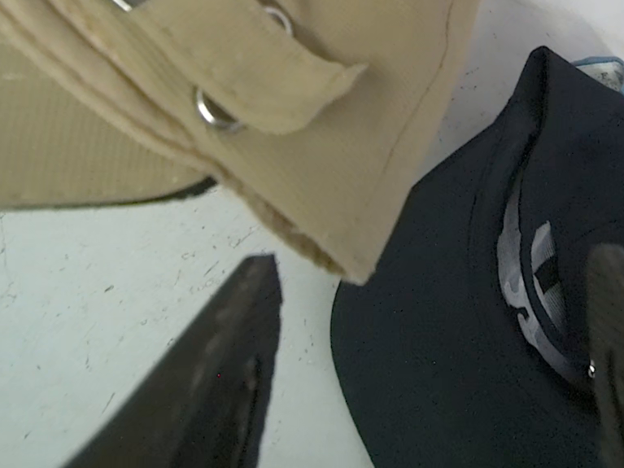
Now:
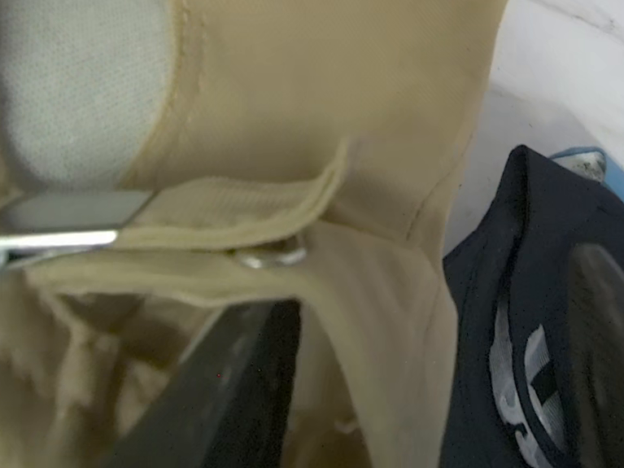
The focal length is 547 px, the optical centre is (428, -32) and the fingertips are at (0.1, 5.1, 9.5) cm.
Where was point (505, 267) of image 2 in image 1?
[518, 163]
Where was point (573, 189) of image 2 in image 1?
[591, 94]
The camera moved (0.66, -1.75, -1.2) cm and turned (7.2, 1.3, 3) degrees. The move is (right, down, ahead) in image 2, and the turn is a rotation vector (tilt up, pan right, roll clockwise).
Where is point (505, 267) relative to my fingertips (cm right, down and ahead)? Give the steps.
Same point in image 1: (518, 163)
Lens distortion: small, but non-square pixels can throw off triangulation
Depth ≈ 28.2 cm
Right of the camera ≈ 4.0 cm
Down from the camera ≈ 14.4 cm
From the fingertips = (right, down, depth) − fingertips = (4.0, 14.4, 28.2) − (0.1, 5.1, 9.5) = (3.9, 9.3, 18.7) cm
If I closed now, would that point be between the fingertips? no
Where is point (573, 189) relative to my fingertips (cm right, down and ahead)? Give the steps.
Same point in image 1: (591, 94)
Lens distortion: small, but non-square pixels can throw off triangulation
Depth ≈ 30.5 cm
Right of the camera ≈ 8.1 cm
Down from the camera ≈ 11.5 cm
From the fingertips = (right, down, depth) − fingertips = (8.1, 11.5, 30.5) − (0.1, 5.1, 9.5) = (8.0, 6.4, 21.0) cm
If I closed now, would that point be between the fingertips? no
